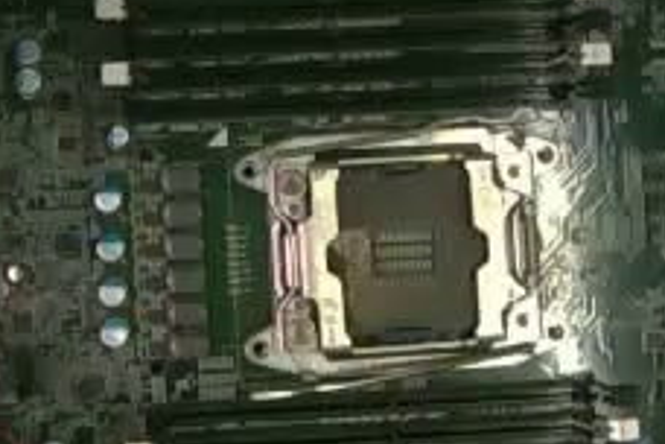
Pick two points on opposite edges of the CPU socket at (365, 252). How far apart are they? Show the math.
Actual size: about 8.2 cm
Opposite edges: (273, 257), (535, 244)
Size in pixels = sqrt((535 - 273)^2 + (257 - 244)^2) = 262 px
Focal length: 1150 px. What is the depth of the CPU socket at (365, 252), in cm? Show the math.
Distance = focal length * actual size / size in pixels = 1150 * 8.2 / 262 = 36.0 cm
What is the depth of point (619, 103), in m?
0.366
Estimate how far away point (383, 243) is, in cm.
36.0
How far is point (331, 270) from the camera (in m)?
0.358
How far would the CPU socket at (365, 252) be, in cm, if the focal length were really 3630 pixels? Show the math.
Distance = focal length * actual size / size in pixels = 3630 * 8.2 / 262 = 113.6 cm
